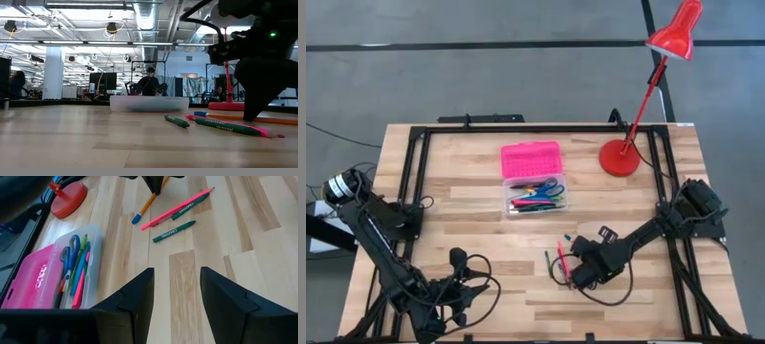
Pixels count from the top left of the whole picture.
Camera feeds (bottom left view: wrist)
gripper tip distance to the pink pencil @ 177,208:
10.9 in.
